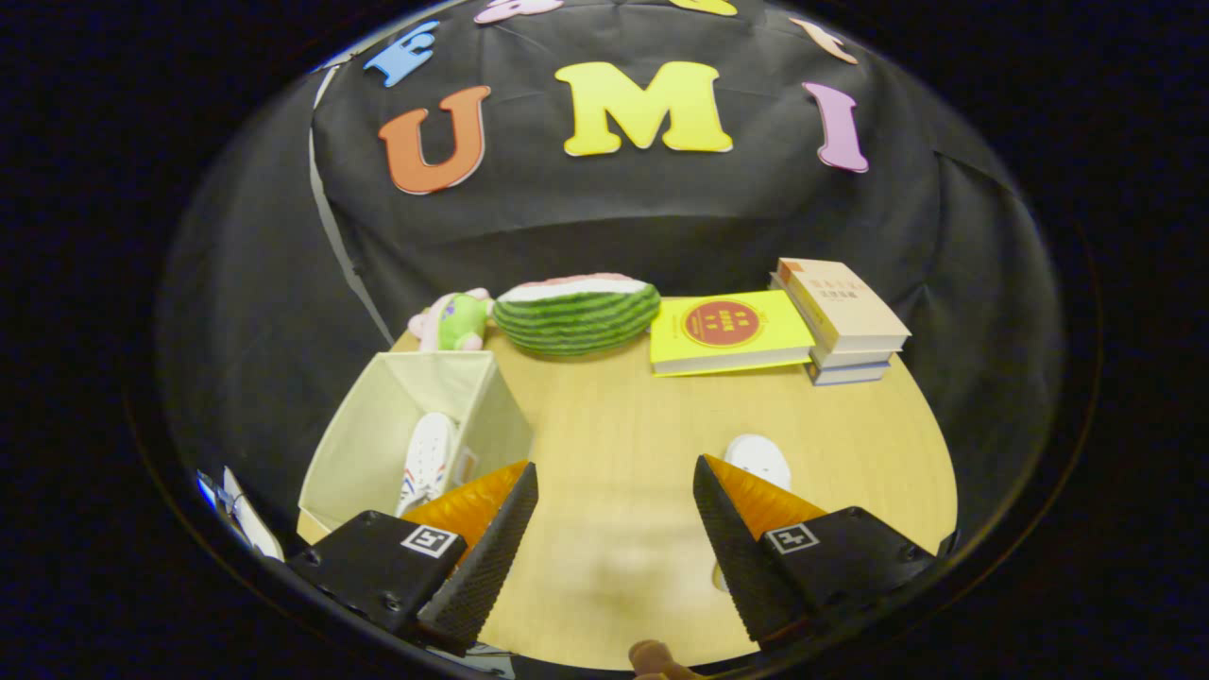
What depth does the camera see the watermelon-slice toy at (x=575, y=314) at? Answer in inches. 18.1
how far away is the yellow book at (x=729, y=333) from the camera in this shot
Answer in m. 0.478
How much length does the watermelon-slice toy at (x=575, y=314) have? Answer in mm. 281
